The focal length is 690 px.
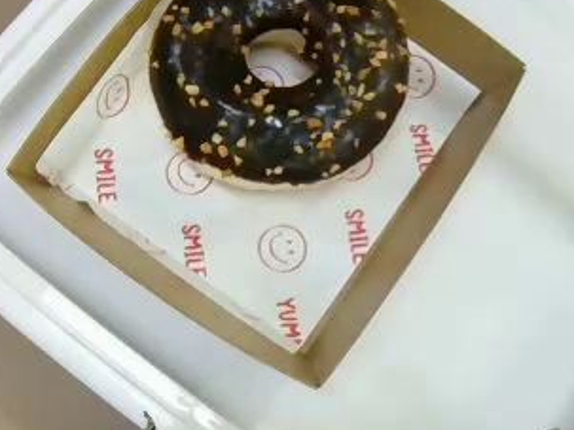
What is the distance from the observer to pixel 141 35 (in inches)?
9.84

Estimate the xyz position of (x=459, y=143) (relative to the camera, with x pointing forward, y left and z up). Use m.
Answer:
(0.250, -0.064, 0.027)

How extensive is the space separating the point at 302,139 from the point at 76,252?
91 millimetres

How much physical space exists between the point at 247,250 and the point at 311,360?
47 mm

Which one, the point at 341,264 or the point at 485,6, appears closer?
the point at 341,264

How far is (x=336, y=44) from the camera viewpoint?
22.9 centimetres

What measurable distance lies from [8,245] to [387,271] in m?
0.135

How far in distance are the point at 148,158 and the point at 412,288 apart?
110mm

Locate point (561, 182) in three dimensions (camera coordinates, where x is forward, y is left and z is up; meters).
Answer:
(0.263, -0.111, 0.014)

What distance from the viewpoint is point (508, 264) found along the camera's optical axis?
255mm

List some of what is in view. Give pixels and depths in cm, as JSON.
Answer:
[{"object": "nut donut", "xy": [281, 65], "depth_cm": 26.0}]

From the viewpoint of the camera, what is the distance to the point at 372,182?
10.13 inches

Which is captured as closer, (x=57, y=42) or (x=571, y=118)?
(x=57, y=42)

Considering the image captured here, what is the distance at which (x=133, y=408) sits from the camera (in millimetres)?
216

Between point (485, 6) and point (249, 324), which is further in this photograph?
point (485, 6)

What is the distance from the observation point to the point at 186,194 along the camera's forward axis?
0.251 metres

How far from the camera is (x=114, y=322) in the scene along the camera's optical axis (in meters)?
0.236

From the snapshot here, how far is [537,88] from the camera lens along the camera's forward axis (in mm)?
272
